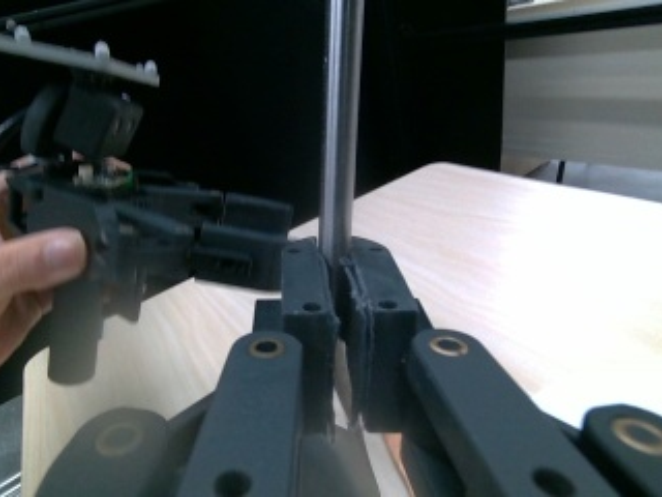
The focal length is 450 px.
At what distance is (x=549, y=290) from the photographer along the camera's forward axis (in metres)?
0.376

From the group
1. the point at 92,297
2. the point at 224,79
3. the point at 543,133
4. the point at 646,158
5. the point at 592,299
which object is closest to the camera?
the point at 92,297

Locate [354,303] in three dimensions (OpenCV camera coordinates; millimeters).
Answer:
(4, 10, 87)

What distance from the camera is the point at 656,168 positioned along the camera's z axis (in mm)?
1340

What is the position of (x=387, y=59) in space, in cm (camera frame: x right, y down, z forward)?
(16.9, -57.6, 138.1)

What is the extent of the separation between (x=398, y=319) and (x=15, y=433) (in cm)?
167.4

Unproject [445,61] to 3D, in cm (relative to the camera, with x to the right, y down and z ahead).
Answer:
(32.8, -54.1, 132.6)

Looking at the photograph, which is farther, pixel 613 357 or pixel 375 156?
pixel 375 156

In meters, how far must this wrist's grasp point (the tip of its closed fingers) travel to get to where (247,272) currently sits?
0.073

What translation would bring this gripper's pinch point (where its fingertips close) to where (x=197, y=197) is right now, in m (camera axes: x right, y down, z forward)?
(-0.070, -0.035, 0.120)

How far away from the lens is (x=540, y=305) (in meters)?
0.361

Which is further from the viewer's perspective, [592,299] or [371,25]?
[371,25]

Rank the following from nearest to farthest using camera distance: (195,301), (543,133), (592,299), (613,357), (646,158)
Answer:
(613,357) → (592,299) → (195,301) → (646,158) → (543,133)

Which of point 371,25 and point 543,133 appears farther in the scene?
point 543,133

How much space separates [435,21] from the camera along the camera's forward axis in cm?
129.9

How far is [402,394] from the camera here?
0.082 m

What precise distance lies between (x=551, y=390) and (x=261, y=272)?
0.661 feet

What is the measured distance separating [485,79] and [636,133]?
465mm

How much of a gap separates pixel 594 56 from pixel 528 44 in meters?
0.202

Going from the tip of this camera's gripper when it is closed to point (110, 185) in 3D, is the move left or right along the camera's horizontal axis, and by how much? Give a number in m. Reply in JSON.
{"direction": "left", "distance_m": 0.100}

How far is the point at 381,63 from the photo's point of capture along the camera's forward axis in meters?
1.408

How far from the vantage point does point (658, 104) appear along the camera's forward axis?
1268mm

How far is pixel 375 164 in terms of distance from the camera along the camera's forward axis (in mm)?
1602

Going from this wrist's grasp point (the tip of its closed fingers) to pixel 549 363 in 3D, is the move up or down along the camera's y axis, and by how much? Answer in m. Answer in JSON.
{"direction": "down", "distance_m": 0.068}

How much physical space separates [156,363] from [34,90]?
35.94 inches

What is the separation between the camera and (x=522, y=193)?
536 millimetres

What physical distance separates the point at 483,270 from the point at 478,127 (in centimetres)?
104.2
